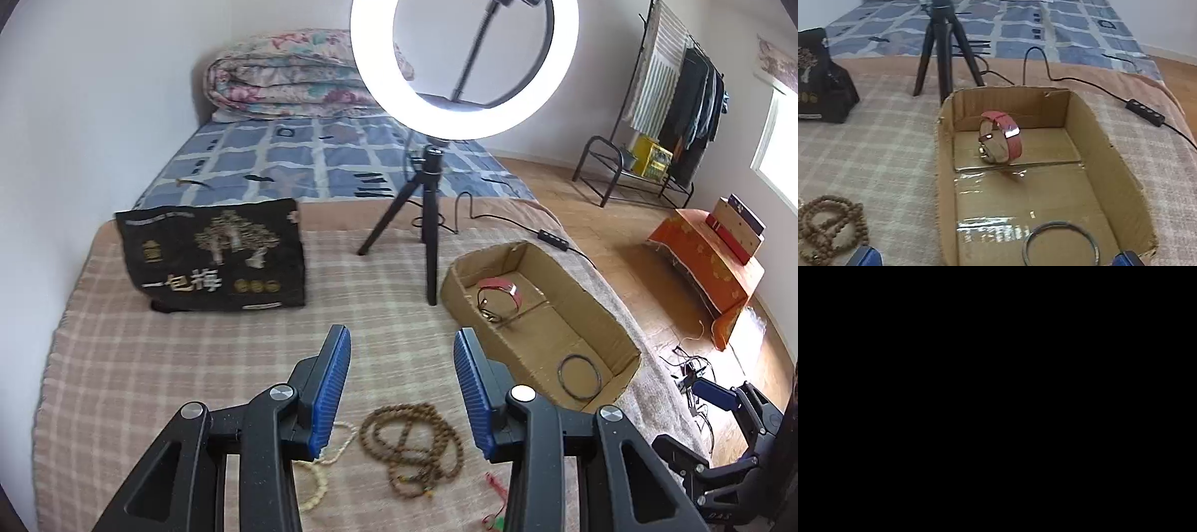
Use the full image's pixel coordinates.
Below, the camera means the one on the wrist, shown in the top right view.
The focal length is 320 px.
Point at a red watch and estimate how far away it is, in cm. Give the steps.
Location: (1002, 133)
Edge pixels: (1000, 112), (1000, 164)
Span in pixels = 164 - 112 = 52 px
Physical span ~ 6.1 cm
Distance from the camera = focal length * physical span / span in pixels = 320 * 6.1 / 52 = 37.5 cm
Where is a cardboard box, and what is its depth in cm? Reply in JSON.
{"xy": [1126, 185], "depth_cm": 28.6}
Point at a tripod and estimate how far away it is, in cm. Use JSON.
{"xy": [942, 50], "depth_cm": 39.4}
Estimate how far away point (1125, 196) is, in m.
0.285
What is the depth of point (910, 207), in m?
0.330
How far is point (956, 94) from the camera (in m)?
0.392
